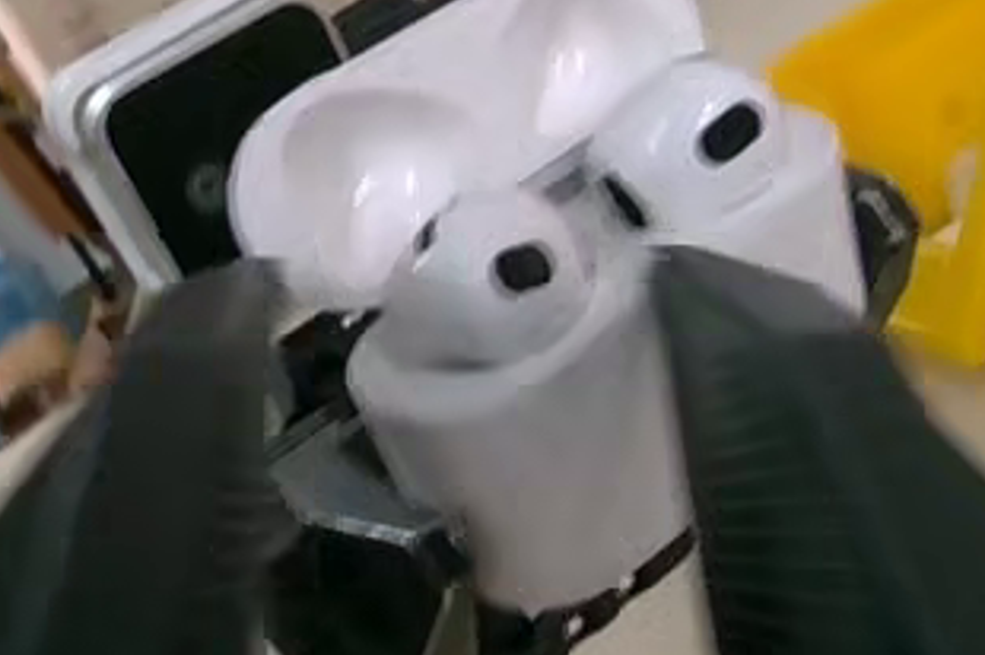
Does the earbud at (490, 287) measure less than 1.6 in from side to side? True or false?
True.
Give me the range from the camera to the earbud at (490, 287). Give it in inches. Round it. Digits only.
4
